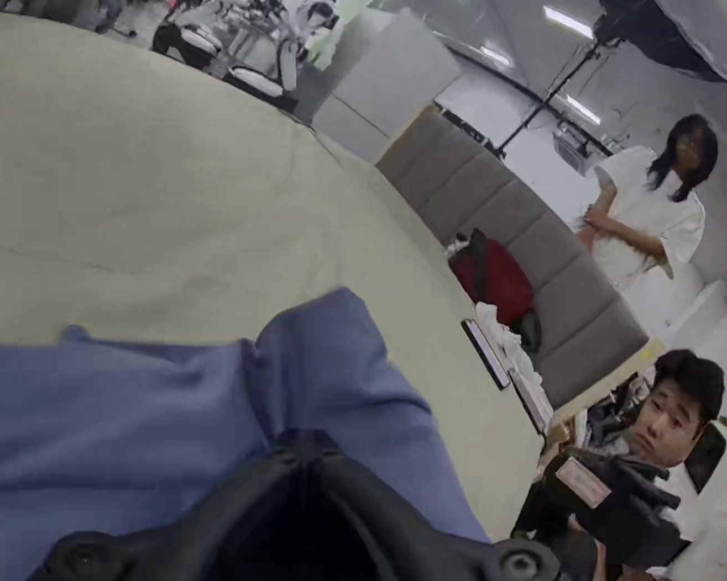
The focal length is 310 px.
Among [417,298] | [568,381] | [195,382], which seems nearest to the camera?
[195,382]

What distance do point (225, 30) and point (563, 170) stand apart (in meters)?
6.022

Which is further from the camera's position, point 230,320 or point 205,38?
point 205,38

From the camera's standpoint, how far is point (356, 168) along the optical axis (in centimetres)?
96.3

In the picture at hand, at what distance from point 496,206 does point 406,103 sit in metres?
2.681

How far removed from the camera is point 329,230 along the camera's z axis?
0.443 metres

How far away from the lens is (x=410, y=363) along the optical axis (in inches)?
14.00

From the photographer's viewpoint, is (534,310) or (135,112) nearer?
(135,112)

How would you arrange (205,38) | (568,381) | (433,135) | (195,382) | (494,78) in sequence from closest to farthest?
(195,382), (568,381), (433,135), (205,38), (494,78)

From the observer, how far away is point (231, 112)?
530 mm

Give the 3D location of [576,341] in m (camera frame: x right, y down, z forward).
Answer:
(0.588, 0.129, 0.742)

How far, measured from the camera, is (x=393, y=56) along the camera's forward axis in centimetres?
252.5

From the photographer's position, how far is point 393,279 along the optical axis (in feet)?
1.618

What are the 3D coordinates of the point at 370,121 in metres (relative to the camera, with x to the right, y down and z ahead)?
(0.125, -1.772, 3.033)

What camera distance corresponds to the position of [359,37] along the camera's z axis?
8.337 ft

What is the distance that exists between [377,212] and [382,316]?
40.5 centimetres

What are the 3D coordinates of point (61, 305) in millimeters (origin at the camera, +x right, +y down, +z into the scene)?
(-157, 7, 112)

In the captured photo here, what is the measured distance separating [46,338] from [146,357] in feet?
0.183

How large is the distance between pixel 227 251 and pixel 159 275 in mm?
76

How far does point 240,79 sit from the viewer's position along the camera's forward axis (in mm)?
2108

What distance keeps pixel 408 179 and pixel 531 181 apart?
5.632 metres

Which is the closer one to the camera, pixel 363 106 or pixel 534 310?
pixel 534 310

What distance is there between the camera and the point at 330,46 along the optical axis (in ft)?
8.908
